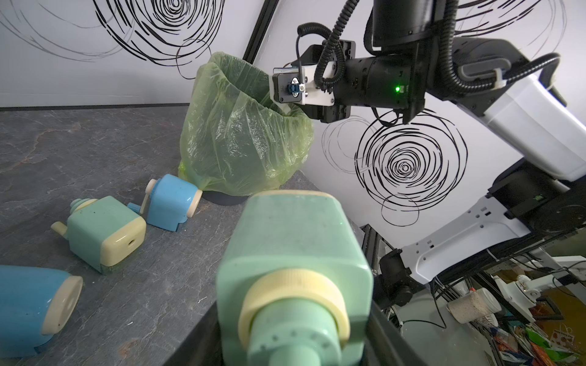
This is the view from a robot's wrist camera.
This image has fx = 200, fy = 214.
Operator: The surface at 515,64 and the surface at 112,347: how much farther off is the second one? No need to be exact. Tell me briefly.
Robot: Close to 0.03 meters.
Operator: Which of the surface at 515,78 or the surface at 147,266 is the shorter distance from the camera? Answer in a sentence.
Robot: Pretty sure it's the surface at 515,78.
Operator: is the surface at 236,323 more distant from the lens than the surface at 100,243
Robot: no
Operator: Quick one: depth of the surface at 101,232? No need to be exact. Tell me briefly.
Robot: Roughly 0.24 meters.
Operator: need distance the surface at 236,323 to the surface at 101,232
No need to be exact. Tell me briefly.
Robot: approx 0.27 meters
Operator: What distance separates the surface at 147,266 from the surface at 112,347? No need to be exact. Tell me briefly.
Robot: Somewhere around 0.10 meters.
Operator: how far is the surface at 515,64 from the surface at 100,243 in real life
No need to be exact. Tell me briefly.
Robot: About 0.49 meters.
